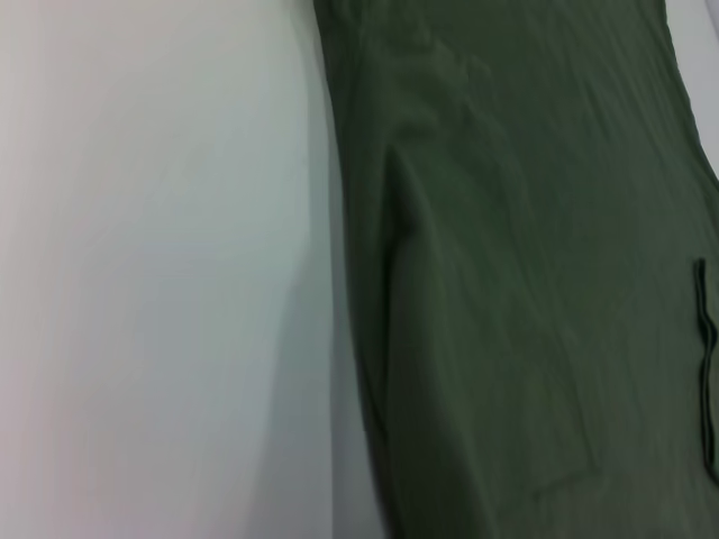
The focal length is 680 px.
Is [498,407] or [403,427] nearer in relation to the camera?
[403,427]

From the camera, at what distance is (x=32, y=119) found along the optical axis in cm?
15.5

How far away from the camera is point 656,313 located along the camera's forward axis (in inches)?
15.48

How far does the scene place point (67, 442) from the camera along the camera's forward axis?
13.6cm

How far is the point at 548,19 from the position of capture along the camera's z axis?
1.434 feet

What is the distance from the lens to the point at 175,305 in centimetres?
16.5

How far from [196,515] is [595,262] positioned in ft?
0.88

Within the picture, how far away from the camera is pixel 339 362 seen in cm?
19.9

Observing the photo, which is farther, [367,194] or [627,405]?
[627,405]

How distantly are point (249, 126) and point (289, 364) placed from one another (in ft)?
0.24

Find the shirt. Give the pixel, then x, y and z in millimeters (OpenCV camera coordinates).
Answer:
[506, 282], at (63, 4, 280)

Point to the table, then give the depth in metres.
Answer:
(158, 282), 0.164 metres

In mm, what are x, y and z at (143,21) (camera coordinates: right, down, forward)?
(-57, -69, 189)

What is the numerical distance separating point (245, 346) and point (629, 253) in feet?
0.95

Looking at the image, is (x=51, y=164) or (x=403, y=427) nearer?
(x=51, y=164)

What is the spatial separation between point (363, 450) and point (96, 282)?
0.09 metres

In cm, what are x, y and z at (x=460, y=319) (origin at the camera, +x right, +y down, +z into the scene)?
(3.9, 1.6, 24.3)

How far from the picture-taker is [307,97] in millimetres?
232

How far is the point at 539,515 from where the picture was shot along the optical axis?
0.24 meters
